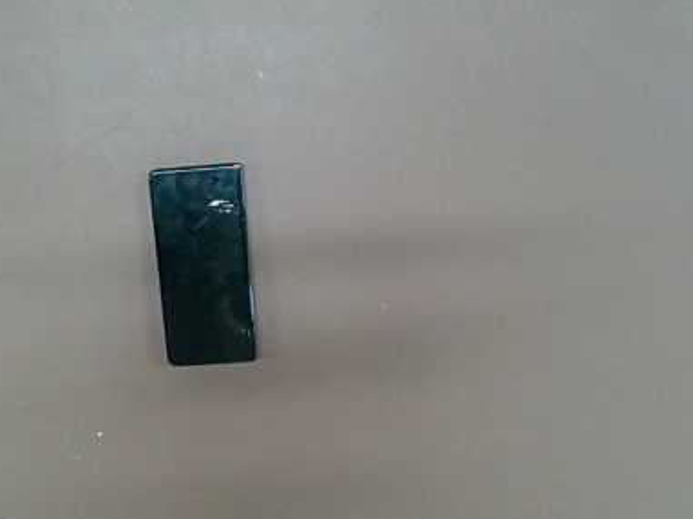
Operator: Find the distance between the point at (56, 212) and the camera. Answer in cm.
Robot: 52.5
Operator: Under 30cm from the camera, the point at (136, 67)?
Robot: nope
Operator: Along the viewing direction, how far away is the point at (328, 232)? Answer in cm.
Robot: 55.4
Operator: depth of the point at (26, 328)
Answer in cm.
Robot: 53.6
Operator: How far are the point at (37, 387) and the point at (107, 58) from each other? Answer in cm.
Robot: 26.8
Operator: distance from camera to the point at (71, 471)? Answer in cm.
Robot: 55.9
